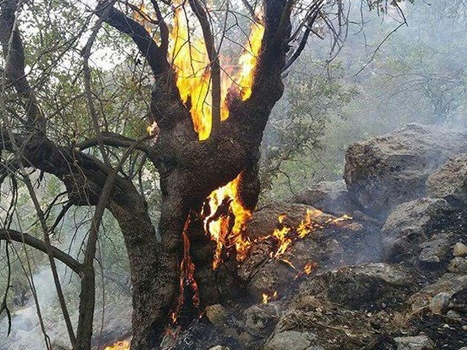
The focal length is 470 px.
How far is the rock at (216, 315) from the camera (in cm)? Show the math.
Edge pixels: (205, 314), (227, 314)
Real span ≈ 26.4 cm
Span in the image = 227 - 205 = 22 px
Distance from the camera = focal length × real span / span in the image = 470 × 26.4 / 22 = 564.0 cm
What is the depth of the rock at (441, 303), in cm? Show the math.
Edge pixels: (447, 291), (432, 313)
Real span ≈ 24.3 cm
Span in the image = √((447 - 432)² + (313 - 291)²) = 27 px
Distance from the camera = focal length × real span / span in the image = 470 × 24.3 / 27 = 423.0 cm
